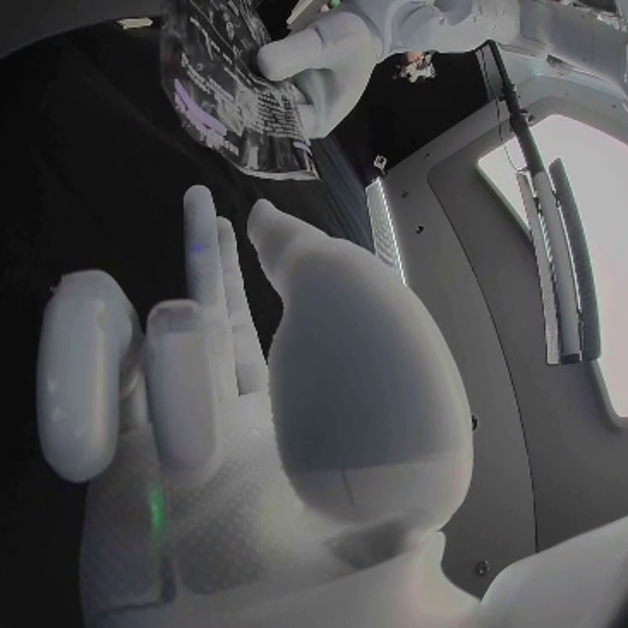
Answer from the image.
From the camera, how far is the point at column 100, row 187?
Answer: The depth is 33.6 centimeters.
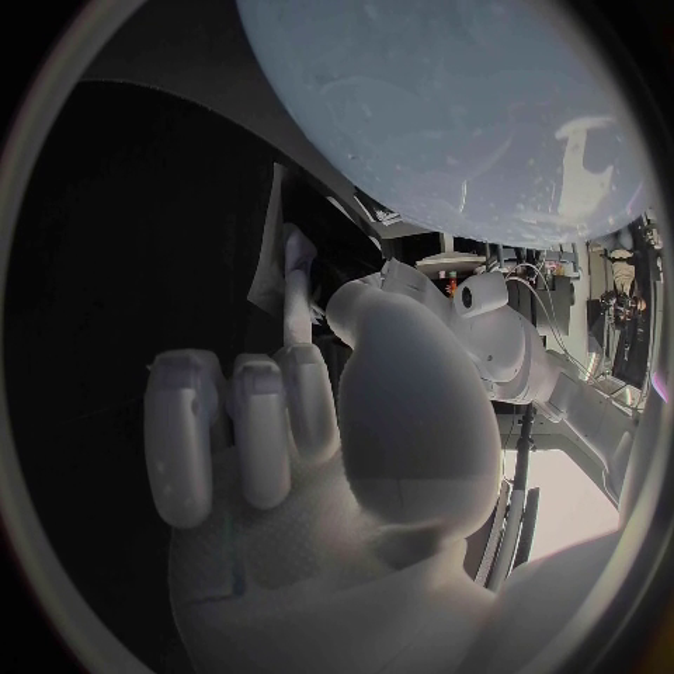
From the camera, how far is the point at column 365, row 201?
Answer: The depth is 35.3 centimeters.
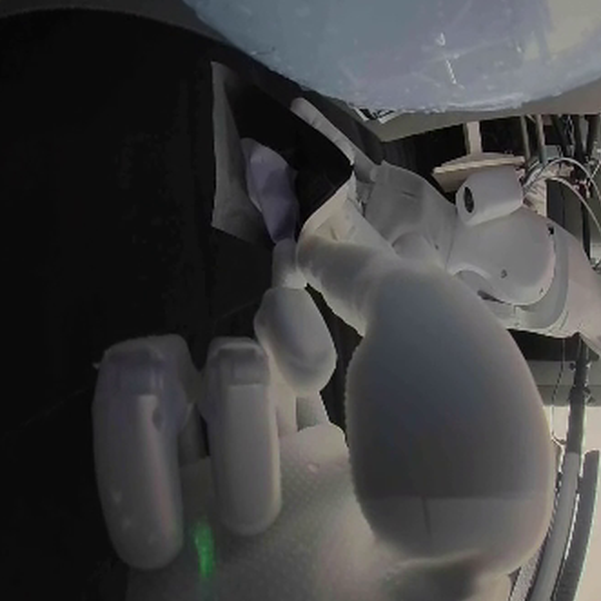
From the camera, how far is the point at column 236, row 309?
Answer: The depth is 64.0 centimeters.
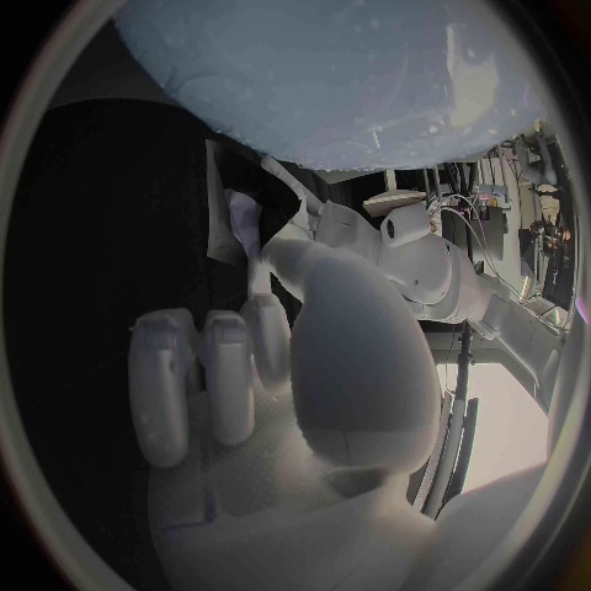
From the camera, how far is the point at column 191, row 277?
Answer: The depth is 48.2 centimeters.
